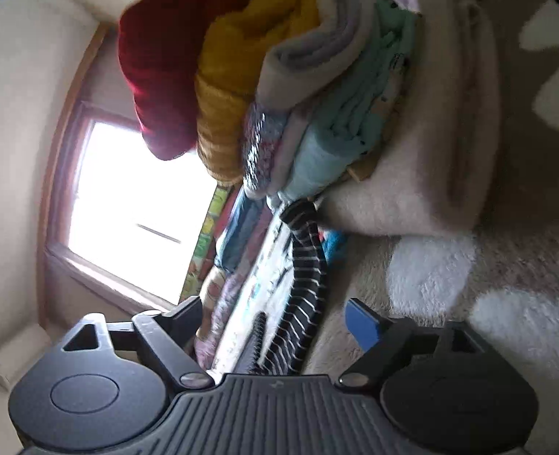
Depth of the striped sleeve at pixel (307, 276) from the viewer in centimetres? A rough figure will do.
24
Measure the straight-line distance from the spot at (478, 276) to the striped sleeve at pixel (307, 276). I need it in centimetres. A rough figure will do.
18
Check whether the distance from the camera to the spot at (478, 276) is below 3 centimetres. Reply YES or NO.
NO
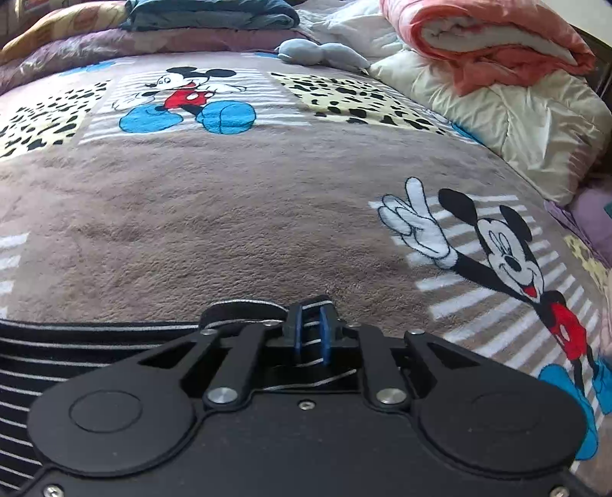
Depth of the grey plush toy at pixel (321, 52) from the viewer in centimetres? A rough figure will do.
62
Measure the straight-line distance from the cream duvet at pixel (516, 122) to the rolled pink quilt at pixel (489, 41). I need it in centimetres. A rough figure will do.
21
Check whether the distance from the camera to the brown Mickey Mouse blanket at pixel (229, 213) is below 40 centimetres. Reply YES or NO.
YES
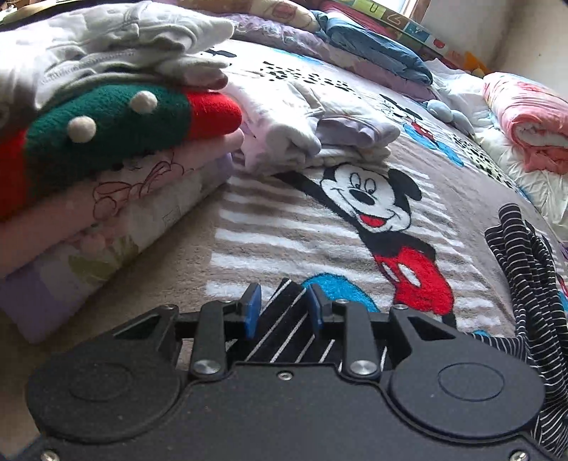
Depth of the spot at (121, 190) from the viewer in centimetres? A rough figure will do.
12
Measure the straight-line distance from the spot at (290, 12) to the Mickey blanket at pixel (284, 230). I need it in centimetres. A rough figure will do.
106
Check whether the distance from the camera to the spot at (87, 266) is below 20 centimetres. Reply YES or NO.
YES
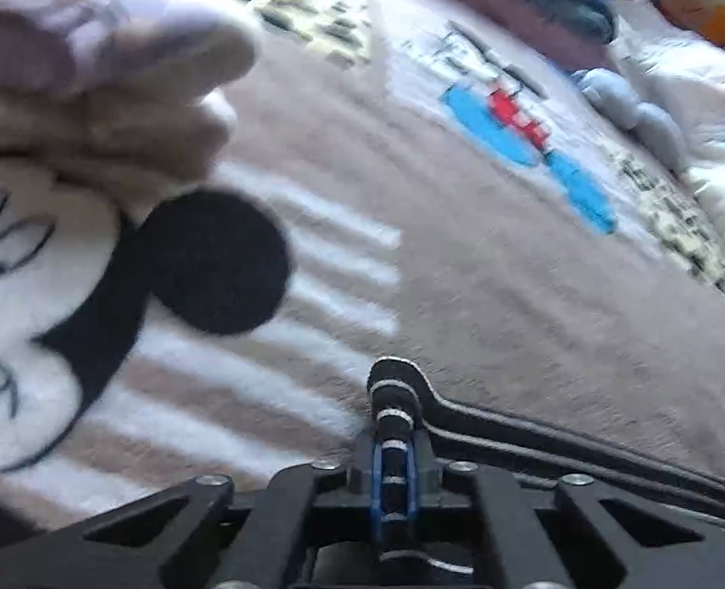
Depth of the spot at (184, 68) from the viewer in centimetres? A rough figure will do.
16
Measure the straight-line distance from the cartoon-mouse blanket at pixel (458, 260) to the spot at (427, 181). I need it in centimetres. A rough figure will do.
6
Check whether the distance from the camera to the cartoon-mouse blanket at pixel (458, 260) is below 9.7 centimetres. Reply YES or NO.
NO
